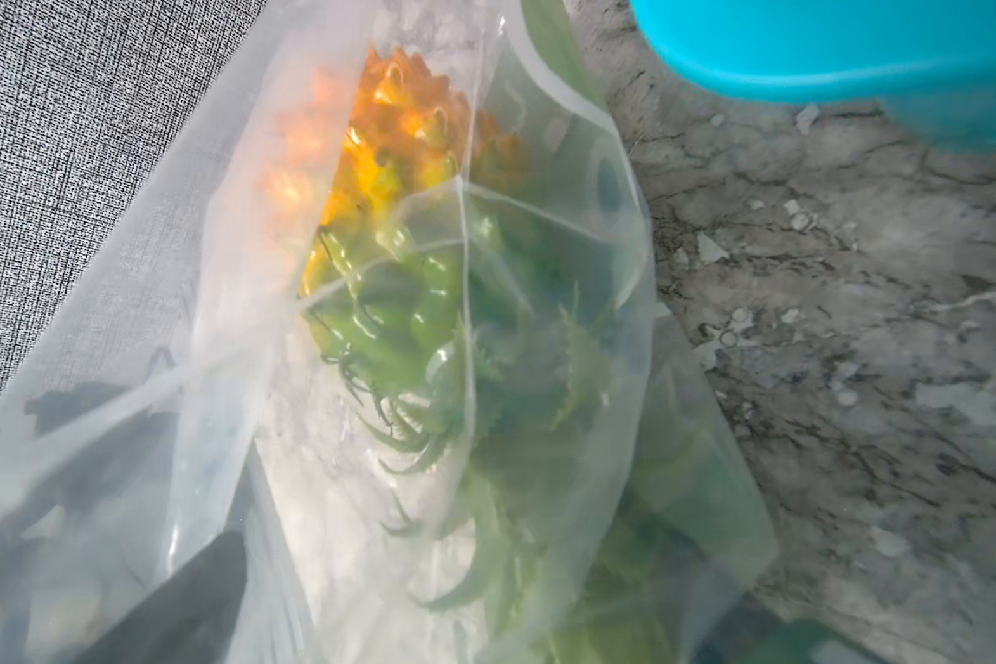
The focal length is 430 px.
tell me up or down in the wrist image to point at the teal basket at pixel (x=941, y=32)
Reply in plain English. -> Move the hand up.
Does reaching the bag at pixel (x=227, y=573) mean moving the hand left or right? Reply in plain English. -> Easy: left.
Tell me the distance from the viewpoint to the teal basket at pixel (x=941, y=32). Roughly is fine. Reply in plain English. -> 45 millimeters from the camera.
